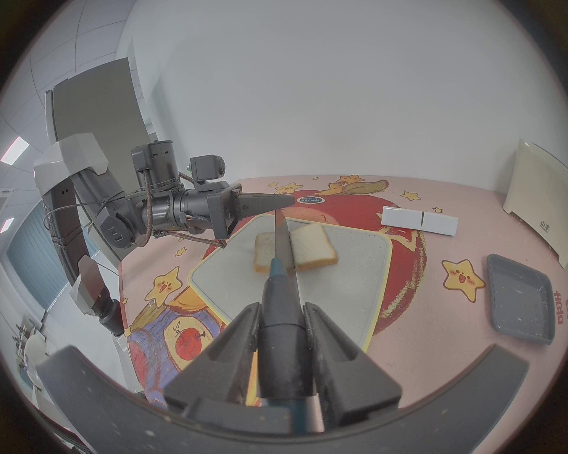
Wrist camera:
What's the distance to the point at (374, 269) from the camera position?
Somewhere near 146 millimetres.
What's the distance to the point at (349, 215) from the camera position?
Somewhere near 239 millimetres.
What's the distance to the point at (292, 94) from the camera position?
Somewhere near 326 millimetres.
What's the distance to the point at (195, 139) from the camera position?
Somewhere near 622 millimetres.
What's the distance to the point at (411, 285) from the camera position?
Somewhere near 119 millimetres.
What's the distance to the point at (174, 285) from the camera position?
Somewhere near 199 millimetres.
